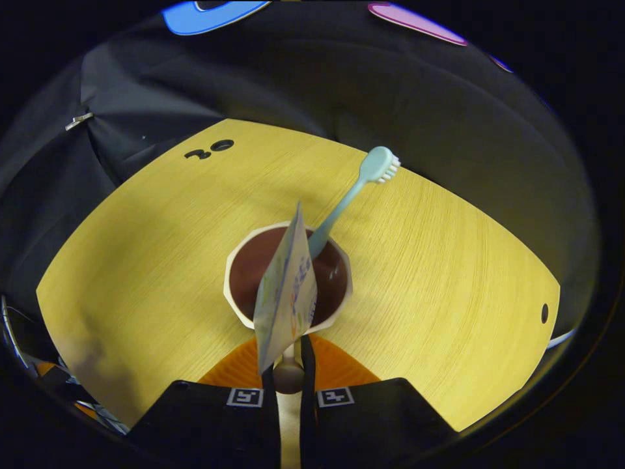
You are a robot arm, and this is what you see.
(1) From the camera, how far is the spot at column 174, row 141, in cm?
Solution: I'd say 50.4 cm.
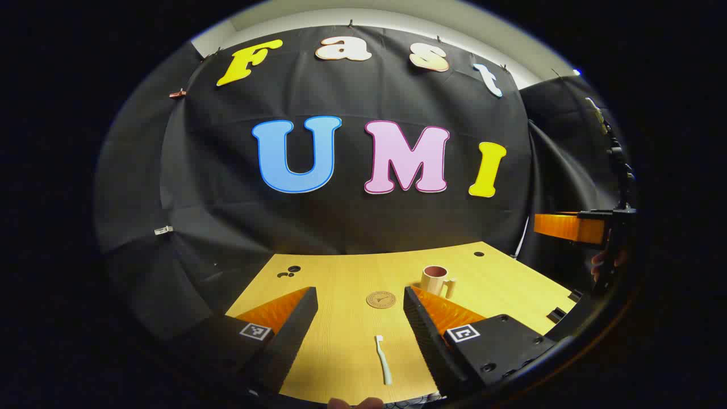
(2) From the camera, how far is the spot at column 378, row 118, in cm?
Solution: I'd say 60.0 cm.
